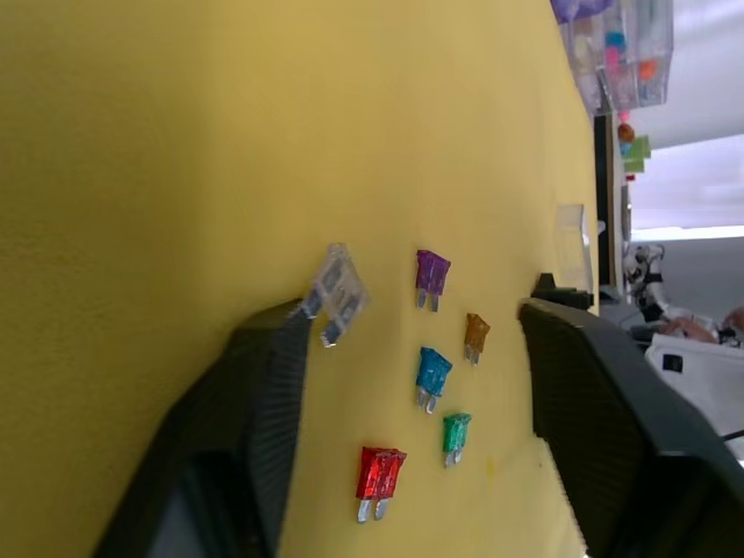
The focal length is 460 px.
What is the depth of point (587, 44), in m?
0.578
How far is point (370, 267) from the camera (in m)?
0.118
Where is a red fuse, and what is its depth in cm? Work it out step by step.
Pixel: (380, 464)
Opposite edges: (375, 517), (384, 449)
Size in pixels = √((384 − 375)² + (517 − 449)²) = 69 px
Physical size ≈ 1.9 cm
Depth = focal length × physical size / size in pixels = 460 × 1.9 / 69 = 12.7 cm
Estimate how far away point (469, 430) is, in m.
0.181
